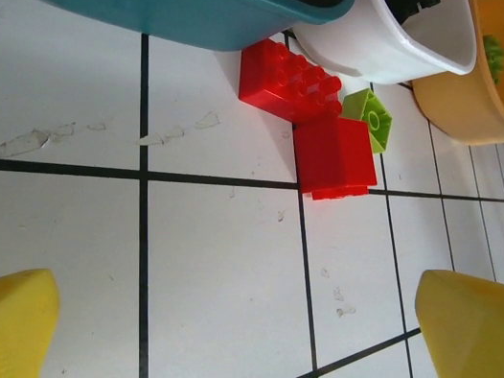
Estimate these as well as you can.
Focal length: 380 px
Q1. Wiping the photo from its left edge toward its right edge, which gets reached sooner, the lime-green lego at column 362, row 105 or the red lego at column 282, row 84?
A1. the red lego

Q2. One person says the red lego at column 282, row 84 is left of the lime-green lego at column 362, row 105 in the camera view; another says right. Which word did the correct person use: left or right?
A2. left

